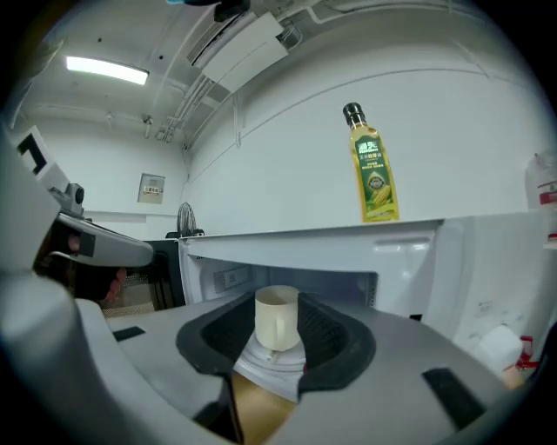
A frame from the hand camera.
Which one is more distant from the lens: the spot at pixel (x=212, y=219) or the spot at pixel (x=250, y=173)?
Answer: spot at pixel (x=212, y=219)
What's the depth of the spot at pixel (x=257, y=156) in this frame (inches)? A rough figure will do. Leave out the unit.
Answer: 44
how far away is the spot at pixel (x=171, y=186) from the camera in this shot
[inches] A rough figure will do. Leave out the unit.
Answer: 82
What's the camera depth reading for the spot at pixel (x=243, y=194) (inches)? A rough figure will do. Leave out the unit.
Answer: 47
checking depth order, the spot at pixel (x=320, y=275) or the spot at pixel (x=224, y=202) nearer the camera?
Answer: spot at pixel (x=320, y=275)
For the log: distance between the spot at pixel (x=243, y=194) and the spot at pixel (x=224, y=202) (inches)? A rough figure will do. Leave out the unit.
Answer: 13
